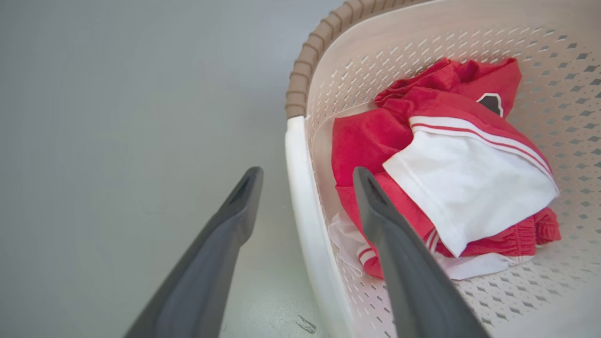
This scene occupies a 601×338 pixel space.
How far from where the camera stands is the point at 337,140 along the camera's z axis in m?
0.20

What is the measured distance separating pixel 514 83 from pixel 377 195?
22.8 centimetres

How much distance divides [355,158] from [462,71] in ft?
0.42

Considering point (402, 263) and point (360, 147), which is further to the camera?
point (360, 147)

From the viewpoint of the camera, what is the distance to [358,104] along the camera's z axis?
0.22 m

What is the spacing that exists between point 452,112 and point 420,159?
0.157 ft

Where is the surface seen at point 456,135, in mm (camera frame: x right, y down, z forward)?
(123, -20, 177)

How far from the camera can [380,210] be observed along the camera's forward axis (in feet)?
0.26

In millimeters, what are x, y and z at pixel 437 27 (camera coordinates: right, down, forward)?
(105, -102, 170)

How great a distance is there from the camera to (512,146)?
0.18m

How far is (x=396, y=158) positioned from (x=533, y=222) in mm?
130

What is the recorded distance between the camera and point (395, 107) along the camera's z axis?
0.638 ft

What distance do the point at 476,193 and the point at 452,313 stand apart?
167 millimetres

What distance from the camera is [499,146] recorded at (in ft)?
0.58

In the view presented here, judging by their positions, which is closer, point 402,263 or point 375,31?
point 402,263

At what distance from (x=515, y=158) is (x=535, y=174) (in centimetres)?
2.1

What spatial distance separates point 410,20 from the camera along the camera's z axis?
158 mm

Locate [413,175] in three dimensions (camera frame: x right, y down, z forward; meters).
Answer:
(0.089, 0.011, 0.177)

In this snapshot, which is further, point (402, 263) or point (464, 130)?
point (464, 130)

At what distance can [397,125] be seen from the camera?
187 millimetres

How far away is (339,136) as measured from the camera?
0.666 ft
